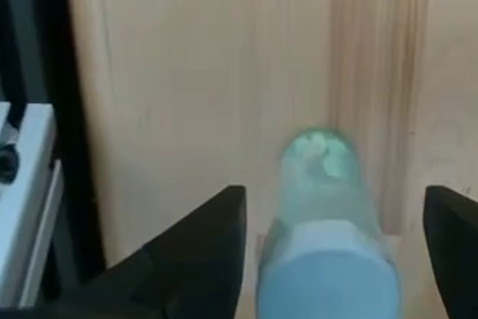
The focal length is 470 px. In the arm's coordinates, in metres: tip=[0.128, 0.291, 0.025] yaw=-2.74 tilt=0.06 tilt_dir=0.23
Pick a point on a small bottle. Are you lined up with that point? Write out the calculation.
Small bottle: pixel (328, 279)
Spot straight below the gripper: (349, 200)
Gap right in the image ≈ -0.005 m
Gap up in the image ≈ 0.003 m
Image right, in the arm's axes = (cos(yaw), sin(yaw)) = (cos(-2.74), sin(-2.74)) = (-0.920, -0.391)
Image up, in the arm's axes = (-sin(yaw), cos(yaw)) = (0.391, -0.920)
Move = gap right * image right + gap up * image up = -0.005 * (-0.920, -0.391) + 0.003 * (0.391, -0.920) = (0.006, -0.001) m
Goal = tip + move = (0.128, 0.291) + (0.006, -0.001) = (0.134, 0.290) m
Length of the move = sqrt(0.006^2 + (-0.001)^2) = 0.006 m
Lined up (within 0.02 m)? 0.006 < 0.02, so yes
